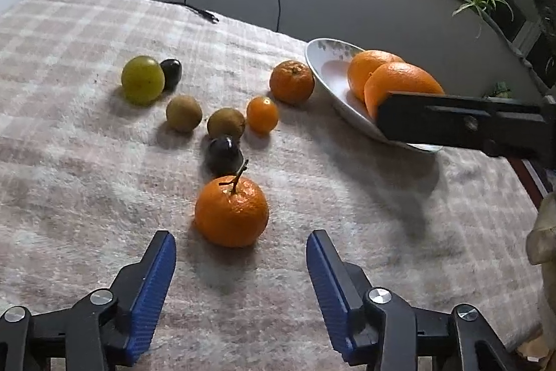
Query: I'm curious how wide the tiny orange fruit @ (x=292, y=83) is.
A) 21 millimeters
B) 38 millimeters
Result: B
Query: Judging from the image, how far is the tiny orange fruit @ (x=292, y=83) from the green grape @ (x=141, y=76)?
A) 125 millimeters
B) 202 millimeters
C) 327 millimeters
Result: A
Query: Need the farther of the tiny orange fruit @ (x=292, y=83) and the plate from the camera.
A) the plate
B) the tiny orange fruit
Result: A
